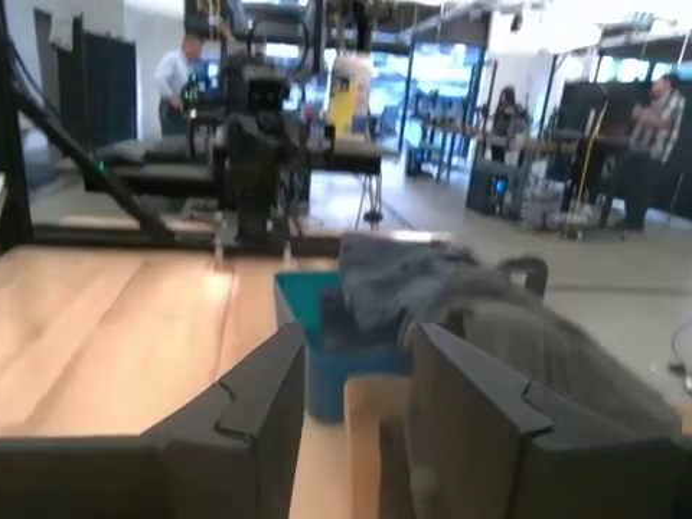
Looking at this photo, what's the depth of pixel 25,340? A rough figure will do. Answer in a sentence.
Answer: From where the picture was taken, pixel 25,340 is about 44 centimeters away.
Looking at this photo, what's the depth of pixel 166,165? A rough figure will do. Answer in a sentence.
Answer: From where the picture was taken, pixel 166,165 is about 108 centimeters away.
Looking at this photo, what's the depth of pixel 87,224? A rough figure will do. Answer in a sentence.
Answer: From where the picture was taken, pixel 87,224 is about 77 centimeters away.
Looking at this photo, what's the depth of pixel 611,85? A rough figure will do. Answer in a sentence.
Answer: From where the picture was taken, pixel 611,85 is about 451 centimeters away.
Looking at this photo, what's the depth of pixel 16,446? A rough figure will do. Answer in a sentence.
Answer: From where the picture was taken, pixel 16,446 is about 3 centimeters away.
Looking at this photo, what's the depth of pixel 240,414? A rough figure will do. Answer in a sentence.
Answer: From where the picture was taken, pixel 240,414 is about 6 centimeters away.
